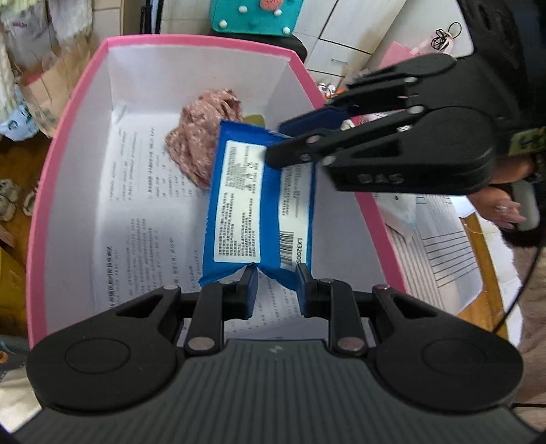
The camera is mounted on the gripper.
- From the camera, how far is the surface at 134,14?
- 71.3 cm
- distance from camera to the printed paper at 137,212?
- 20.1 cm
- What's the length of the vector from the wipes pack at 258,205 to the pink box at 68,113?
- 14.3 cm
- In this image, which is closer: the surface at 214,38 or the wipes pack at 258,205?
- The wipes pack at 258,205
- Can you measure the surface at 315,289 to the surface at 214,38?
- 23.0 cm
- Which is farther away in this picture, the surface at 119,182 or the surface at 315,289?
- The surface at 119,182
